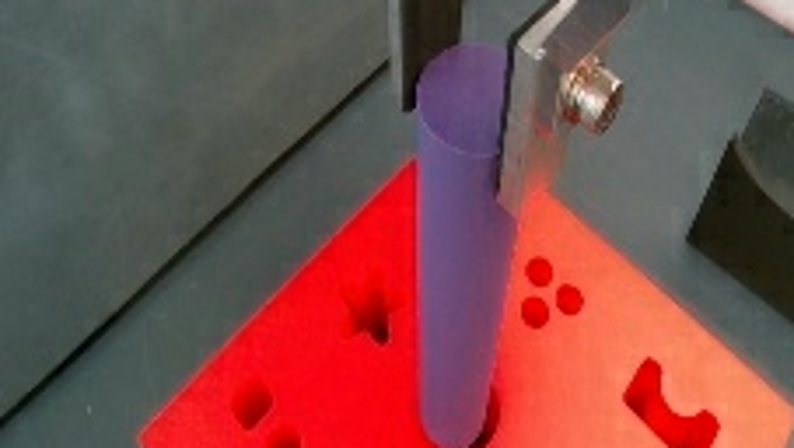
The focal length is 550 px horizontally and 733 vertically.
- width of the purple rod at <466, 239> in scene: 1.1 in
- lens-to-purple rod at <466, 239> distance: 6.3 in
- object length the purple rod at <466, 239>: 5.6 in
